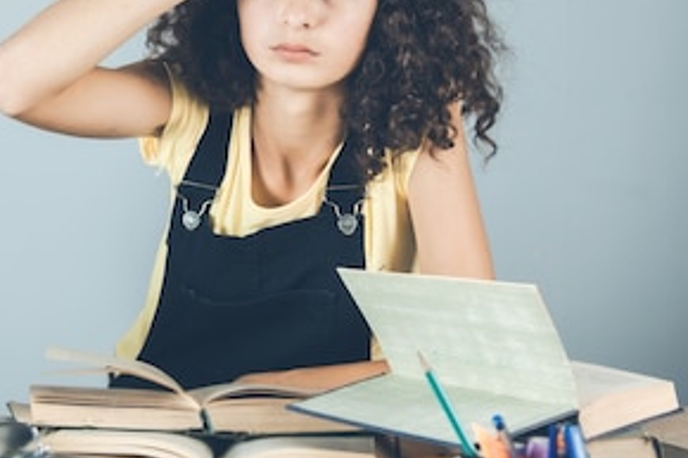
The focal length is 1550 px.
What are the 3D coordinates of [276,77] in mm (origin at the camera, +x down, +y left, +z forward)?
(-212, 94, 2152)

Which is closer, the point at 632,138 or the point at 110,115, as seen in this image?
the point at 110,115

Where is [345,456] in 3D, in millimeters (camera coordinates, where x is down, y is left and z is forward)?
(218, -1, 1486)

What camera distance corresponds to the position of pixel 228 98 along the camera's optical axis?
2.37 metres

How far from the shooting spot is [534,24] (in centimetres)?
300

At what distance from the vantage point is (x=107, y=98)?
2316 millimetres

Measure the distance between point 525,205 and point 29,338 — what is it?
1.01 m

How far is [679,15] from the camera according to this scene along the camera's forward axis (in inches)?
119

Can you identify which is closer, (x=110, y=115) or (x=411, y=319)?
(x=411, y=319)

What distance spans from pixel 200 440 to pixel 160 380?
0.25 feet

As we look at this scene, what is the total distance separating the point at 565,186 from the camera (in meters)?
3.07

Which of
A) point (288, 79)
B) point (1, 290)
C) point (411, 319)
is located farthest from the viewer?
point (1, 290)

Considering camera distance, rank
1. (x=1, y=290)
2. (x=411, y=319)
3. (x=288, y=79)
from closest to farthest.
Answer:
(x=411, y=319) < (x=288, y=79) < (x=1, y=290)

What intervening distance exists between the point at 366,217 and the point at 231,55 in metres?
0.33

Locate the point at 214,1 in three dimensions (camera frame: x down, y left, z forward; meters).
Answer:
(-0.35, 0.20, 2.39)

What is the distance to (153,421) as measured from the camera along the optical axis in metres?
1.51

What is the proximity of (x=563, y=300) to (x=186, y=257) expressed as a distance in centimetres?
104

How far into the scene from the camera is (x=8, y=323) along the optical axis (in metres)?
3.01

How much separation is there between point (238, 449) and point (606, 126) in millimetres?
1713

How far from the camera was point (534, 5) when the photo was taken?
9.83 ft

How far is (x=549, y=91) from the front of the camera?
302 centimetres

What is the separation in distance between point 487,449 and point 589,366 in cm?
48
